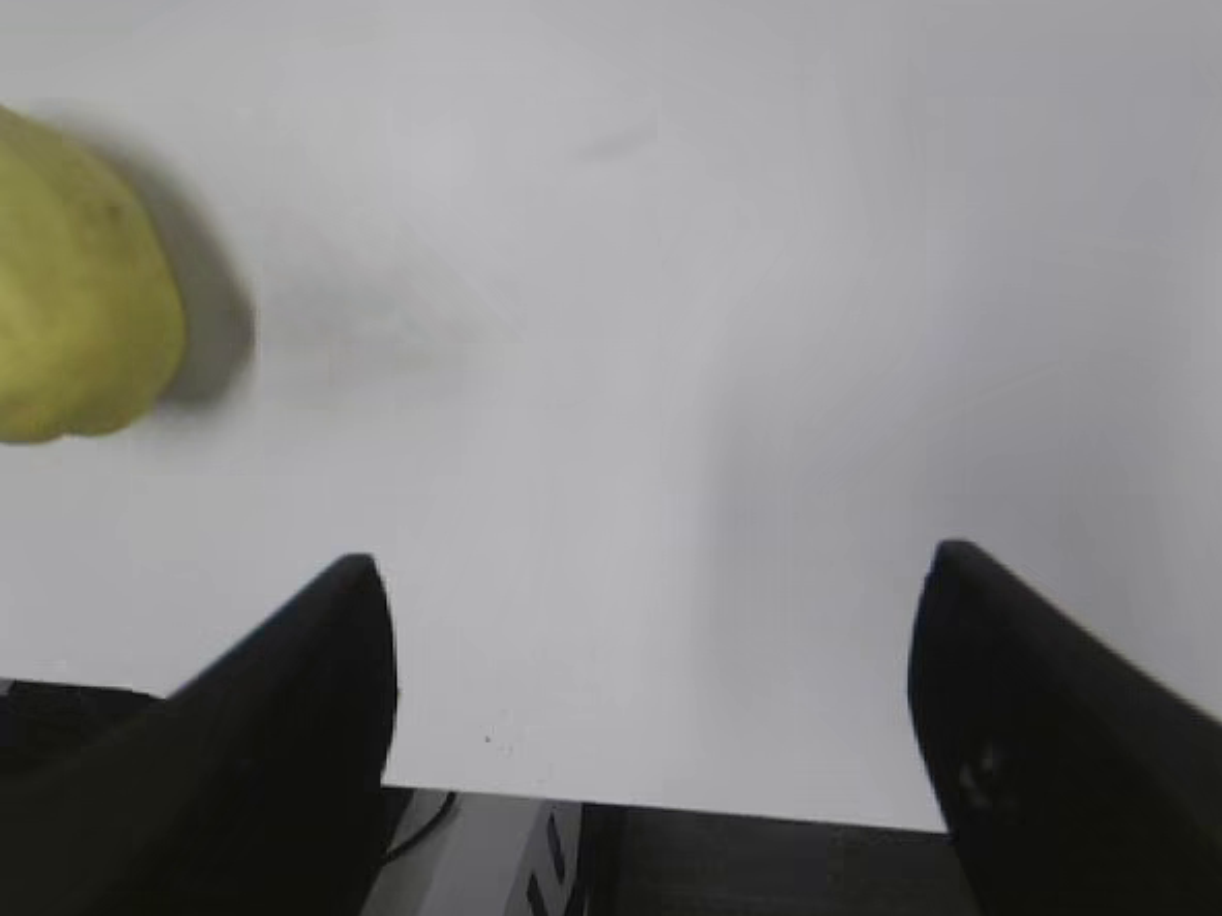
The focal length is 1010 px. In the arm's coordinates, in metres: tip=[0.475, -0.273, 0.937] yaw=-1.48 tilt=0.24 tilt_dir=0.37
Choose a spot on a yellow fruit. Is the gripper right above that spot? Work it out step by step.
Yellow fruit: pixel (79, 276)
Spot straight below the gripper: (684, 405)
Offset right in the picture ≈ -0.129 m
Offset up in the picture ≈ 0.037 m
Picture right, in the arm's axes = (cos(yaw), sin(yaw)) = (cos(-1.48), sin(-1.48)) = (0.091, -0.996)
Picture up, in the arm's axes = (-sin(yaw), cos(yaw)) = (0.996, 0.091)
Move = offset right × picture right + offset up × picture up = -0.129 × (0.091, -0.996) + 0.037 × (0.996, 0.091) = (0.025, 0.132) m
New position = tip + move = (0.475, -0.273) + (0.025, 0.132) = (0.500, -0.141) m
Distance to move = √(0.025² + 0.132²) = 0.134 m
Lined up (within 0.02 m)? 0.134 ≥ 0.02, so no
